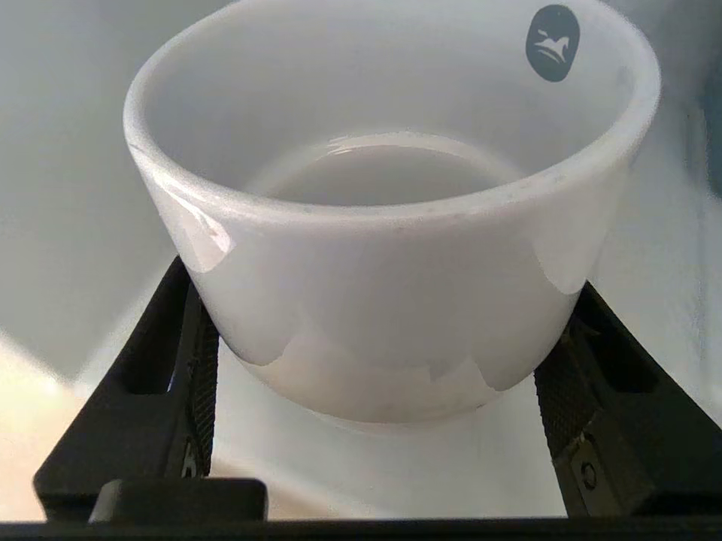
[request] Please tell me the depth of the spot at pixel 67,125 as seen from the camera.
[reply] Around 158 mm.
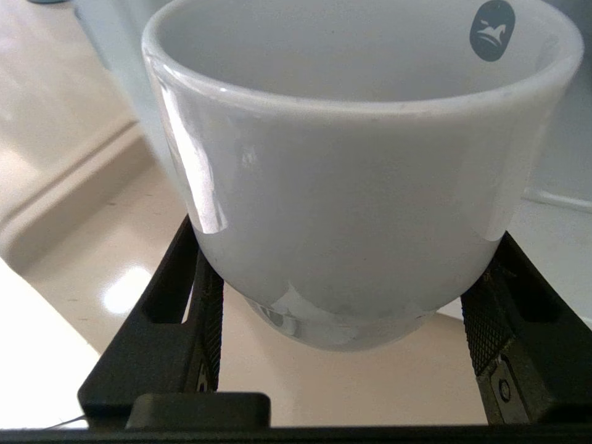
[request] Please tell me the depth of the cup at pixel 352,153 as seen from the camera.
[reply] Around 51 mm.
